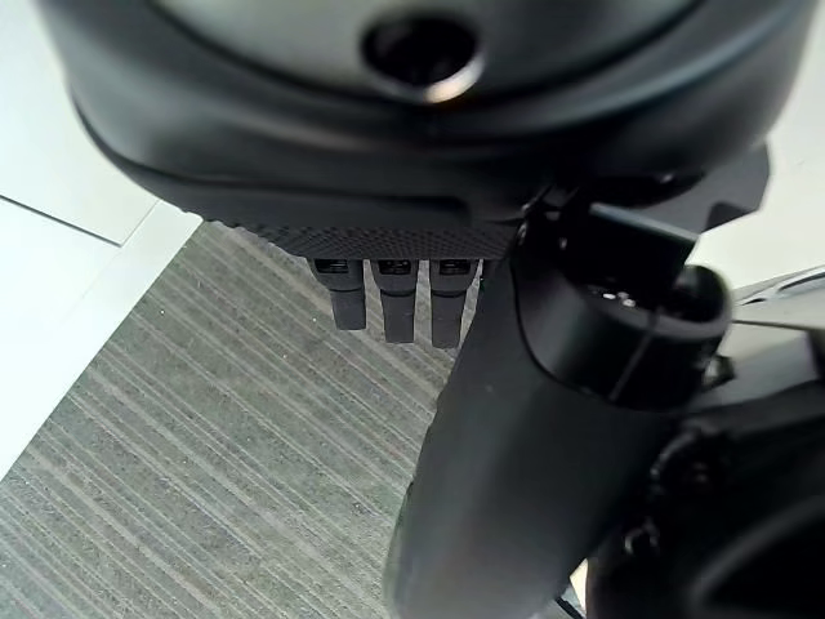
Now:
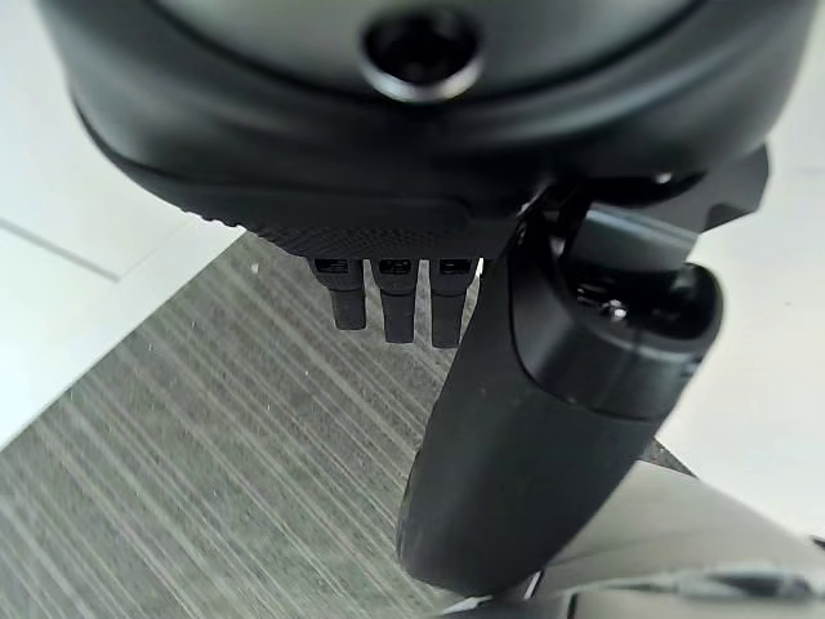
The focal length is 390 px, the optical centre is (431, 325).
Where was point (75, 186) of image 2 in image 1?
[62, 151]
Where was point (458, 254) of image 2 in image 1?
on the gripper
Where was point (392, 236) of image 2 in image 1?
on the gripper
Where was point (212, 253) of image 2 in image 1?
hidden
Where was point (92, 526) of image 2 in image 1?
[139, 479]
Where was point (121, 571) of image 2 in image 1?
[173, 515]
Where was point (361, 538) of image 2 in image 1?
[387, 464]
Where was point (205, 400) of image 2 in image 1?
[224, 355]
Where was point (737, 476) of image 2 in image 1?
hidden
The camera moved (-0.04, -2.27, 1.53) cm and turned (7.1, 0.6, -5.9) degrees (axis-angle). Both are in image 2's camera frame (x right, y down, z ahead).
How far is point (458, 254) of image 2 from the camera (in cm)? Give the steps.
In image 1: it moves with the camera, so can't triangulate
Depth by eye ≈ 7.9 cm
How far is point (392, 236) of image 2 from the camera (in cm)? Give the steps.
In image 1: it moves with the camera, so can't triangulate
Depth by eye ≈ 7.1 cm
